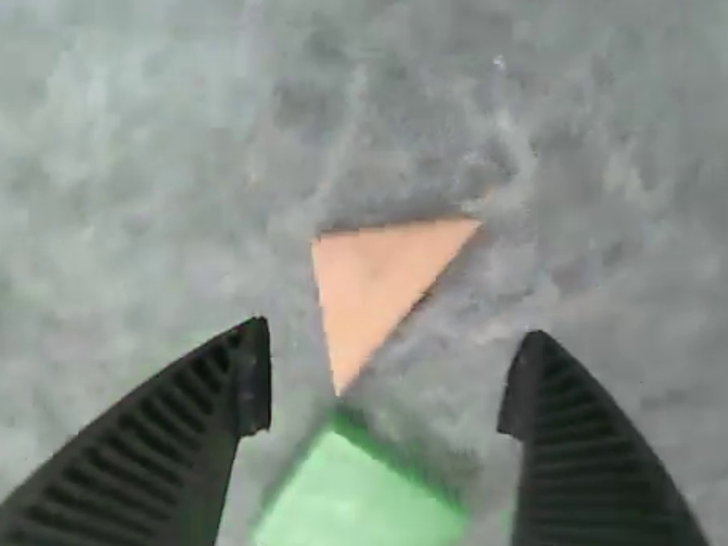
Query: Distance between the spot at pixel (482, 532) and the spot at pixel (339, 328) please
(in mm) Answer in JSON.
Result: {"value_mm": 60}
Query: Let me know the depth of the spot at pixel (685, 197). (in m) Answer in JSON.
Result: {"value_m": 0.150}
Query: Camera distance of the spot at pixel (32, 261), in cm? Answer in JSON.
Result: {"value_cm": 15.9}
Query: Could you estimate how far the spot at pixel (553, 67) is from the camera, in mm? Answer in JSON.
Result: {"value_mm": 144}
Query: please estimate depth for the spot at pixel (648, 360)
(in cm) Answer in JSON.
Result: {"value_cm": 16.0}
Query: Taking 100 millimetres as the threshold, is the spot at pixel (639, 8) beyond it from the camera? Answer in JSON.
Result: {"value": true}
